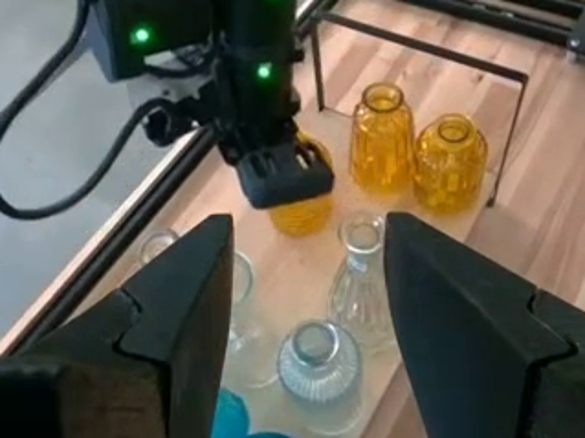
**If a crop mistakenly cut the yellow vase at pixel <452, 143> out of the photo, which half was kept, left or right?**
left

**Compared with the left side of the image, does the right side show less or more of the yellow vase at pixel <452, 143>?**
more

